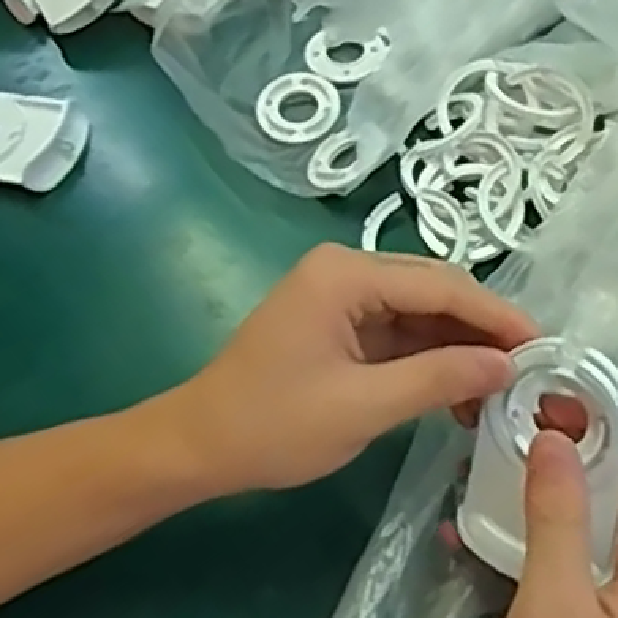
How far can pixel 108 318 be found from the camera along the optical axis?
1.537ft

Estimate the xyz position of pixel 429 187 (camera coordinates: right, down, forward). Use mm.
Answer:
(59, -59, 468)

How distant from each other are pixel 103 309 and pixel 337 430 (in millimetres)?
188

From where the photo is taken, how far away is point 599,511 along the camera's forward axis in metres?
0.325

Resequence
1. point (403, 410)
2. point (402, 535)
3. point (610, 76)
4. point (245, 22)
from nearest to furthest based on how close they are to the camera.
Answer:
point (403, 410) → point (402, 535) → point (610, 76) → point (245, 22)

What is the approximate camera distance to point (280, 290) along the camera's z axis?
334 millimetres

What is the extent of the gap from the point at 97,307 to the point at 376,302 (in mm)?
188

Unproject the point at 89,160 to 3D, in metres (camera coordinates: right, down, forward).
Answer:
(-0.117, -0.080, 0.522)

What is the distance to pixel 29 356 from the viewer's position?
46.2 centimetres

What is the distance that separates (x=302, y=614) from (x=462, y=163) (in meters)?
0.220

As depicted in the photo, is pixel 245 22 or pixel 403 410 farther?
pixel 245 22

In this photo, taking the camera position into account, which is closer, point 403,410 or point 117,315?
point 403,410

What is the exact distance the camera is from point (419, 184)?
470mm

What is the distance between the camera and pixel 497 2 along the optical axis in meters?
0.497

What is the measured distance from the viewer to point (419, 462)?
0.388m

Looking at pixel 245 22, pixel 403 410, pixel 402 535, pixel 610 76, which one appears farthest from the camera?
pixel 245 22

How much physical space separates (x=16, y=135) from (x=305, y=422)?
0.946ft

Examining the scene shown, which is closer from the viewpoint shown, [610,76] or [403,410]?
[403,410]

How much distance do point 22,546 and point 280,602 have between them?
0.338 ft

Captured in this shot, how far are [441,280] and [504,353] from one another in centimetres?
3.3

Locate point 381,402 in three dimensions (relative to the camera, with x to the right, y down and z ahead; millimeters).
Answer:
(24, 30, 324)

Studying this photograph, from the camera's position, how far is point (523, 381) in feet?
1.100

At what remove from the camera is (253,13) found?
22.37 inches
